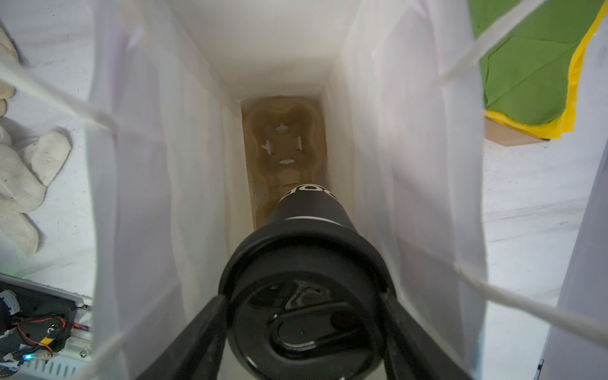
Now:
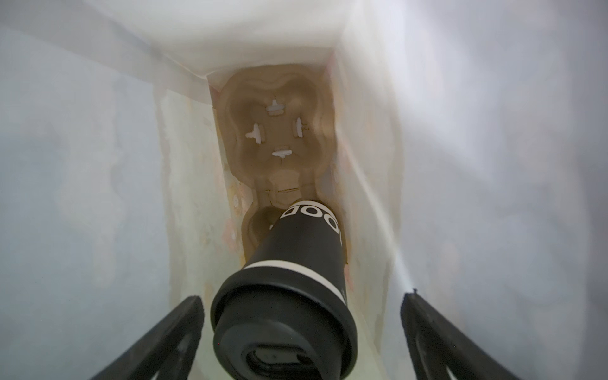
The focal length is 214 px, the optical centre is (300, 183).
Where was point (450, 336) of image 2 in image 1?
on the gripper
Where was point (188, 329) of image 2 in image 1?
on the gripper
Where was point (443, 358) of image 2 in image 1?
on the gripper
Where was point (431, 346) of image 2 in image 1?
on the gripper
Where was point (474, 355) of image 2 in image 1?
on the gripper
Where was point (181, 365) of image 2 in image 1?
on the gripper
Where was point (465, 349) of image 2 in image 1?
on the gripper
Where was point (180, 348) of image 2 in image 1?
on the gripper
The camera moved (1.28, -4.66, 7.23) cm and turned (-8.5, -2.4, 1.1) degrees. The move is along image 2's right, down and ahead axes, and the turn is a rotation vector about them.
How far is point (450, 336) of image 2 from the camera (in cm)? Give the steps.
Same point in image 1: it moves with the camera, so can't triangulate
Estimated depth ≈ 6.7 cm
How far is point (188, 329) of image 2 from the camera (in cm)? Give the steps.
Same point in image 1: it moves with the camera, so can't triangulate
Estimated depth ≈ 8.4 cm
